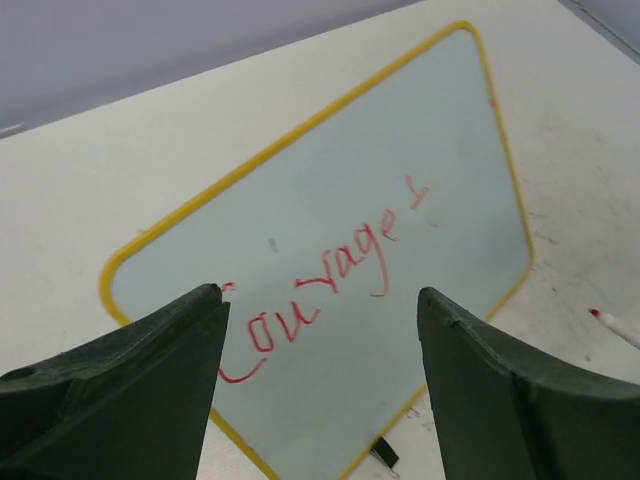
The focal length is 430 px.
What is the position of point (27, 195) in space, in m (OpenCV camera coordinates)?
(-0.364, -0.055, 0.547)

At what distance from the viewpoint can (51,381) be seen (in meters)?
0.07

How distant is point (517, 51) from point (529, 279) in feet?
1.36

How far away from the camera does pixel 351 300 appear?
0.35 metres

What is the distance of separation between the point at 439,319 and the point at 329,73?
616 mm

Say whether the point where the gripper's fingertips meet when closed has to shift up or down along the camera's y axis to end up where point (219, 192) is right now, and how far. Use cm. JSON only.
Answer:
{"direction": "up", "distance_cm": 4.8}

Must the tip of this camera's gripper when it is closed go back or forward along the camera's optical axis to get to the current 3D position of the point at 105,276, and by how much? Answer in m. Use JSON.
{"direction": "forward", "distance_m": 0.104}

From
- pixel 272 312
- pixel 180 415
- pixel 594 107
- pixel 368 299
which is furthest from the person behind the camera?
pixel 594 107

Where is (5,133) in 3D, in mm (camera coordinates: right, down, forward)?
(-426, -144, 595)

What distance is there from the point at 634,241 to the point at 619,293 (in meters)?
0.08

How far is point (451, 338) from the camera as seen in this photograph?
0.336 ft

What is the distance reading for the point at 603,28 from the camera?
0.76 metres

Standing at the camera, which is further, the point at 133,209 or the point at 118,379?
the point at 133,209

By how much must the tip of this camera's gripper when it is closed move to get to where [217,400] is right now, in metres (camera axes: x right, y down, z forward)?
(-0.070, 0.092, 0.150)

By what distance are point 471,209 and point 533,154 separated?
0.866ft

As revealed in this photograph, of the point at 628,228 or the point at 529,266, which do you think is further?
the point at 628,228

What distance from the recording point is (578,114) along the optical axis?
0.63 metres

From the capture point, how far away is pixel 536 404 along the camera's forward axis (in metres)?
0.06

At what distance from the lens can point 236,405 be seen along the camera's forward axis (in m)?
0.31

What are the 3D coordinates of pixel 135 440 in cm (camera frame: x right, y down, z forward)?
(-3.6, 3.9, 8.4)

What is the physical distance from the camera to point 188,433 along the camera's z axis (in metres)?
0.11

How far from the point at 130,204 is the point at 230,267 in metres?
0.32

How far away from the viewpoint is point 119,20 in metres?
0.55

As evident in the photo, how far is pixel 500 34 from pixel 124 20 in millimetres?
581

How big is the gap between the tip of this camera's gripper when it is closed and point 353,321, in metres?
0.21

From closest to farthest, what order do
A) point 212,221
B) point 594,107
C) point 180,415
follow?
point 180,415
point 212,221
point 594,107

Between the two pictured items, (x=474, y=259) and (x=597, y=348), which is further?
(x=597, y=348)
